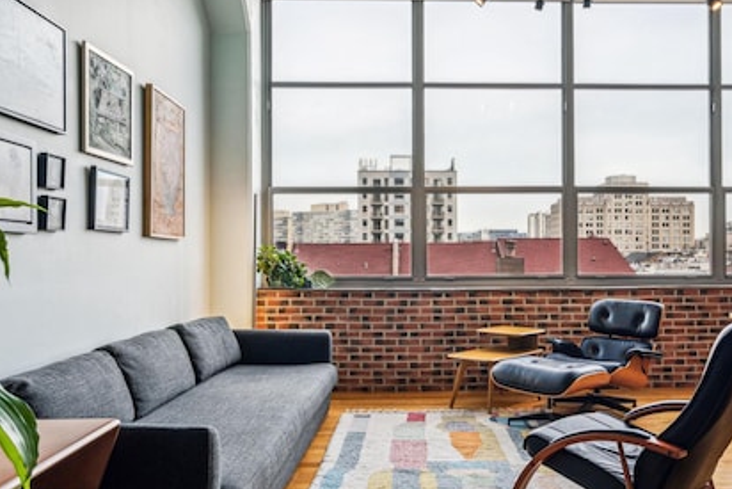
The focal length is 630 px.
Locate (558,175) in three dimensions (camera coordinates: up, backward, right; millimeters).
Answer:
(600, -5348, 1673)

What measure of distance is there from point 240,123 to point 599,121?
3.01 m

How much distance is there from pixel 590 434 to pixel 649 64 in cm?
430

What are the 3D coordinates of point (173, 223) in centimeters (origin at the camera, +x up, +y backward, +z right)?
(14, -414, -120)

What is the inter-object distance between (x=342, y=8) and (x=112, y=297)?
131 inches

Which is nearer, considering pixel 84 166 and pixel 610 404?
pixel 84 166

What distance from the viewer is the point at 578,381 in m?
3.70

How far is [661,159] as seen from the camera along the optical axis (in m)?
5.30

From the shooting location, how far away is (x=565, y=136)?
5.33 metres

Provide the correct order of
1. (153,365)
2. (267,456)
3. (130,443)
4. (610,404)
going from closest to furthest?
(130,443)
(267,456)
(153,365)
(610,404)

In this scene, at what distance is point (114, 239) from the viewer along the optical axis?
11.1 feet

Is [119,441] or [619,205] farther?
[619,205]

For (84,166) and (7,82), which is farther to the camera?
(84,166)

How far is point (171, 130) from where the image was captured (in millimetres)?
4139

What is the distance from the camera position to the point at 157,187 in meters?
3.90

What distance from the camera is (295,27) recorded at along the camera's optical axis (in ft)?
18.1

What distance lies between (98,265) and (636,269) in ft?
13.8

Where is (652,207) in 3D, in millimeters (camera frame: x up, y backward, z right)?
(326, -5310, 2502)

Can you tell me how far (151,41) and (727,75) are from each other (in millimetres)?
4645

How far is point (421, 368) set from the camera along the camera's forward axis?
5146mm

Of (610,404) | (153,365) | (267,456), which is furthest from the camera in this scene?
(610,404)

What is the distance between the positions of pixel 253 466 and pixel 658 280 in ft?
13.7

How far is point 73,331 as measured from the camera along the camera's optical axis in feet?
9.71
